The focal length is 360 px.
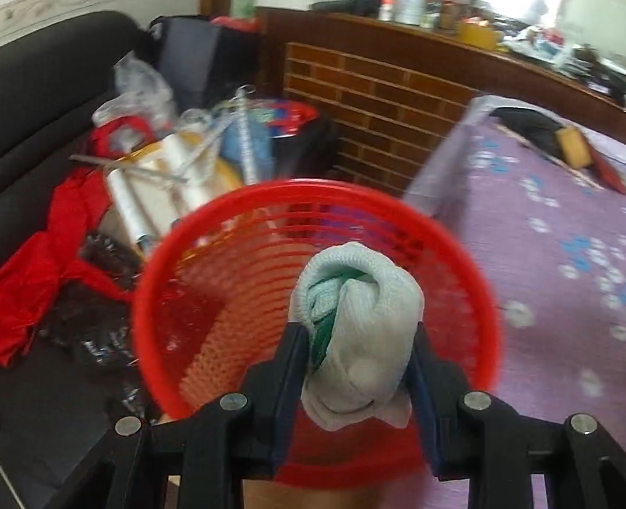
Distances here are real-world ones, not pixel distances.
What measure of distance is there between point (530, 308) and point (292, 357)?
0.216 meters

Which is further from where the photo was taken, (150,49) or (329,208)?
(150,49)

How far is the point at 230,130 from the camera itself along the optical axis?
849 mm

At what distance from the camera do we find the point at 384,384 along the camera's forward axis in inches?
3.91

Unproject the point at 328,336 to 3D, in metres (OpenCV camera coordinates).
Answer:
(0.005, 0.026, 0.114)

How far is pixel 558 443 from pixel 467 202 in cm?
31.6

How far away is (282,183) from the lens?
25.4 cm

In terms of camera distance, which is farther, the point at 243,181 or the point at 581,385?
the point at 243,181

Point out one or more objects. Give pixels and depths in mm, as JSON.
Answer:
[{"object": "purple flowered tablecloth", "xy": [562, 259], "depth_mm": 279}, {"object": "red plastic basket", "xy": [219, 259], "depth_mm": 246}]

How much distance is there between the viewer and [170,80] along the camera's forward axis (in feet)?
2.785

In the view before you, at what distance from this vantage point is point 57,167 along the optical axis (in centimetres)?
68.6

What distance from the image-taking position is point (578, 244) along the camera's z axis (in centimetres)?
29.9

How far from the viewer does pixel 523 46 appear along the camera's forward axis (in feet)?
2.260

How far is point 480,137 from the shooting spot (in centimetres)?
45.5

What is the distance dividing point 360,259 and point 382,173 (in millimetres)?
984

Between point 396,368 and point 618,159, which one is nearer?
point 396,368

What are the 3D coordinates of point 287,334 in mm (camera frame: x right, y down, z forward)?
(-8, 25, 109)

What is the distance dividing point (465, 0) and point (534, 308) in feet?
2.944
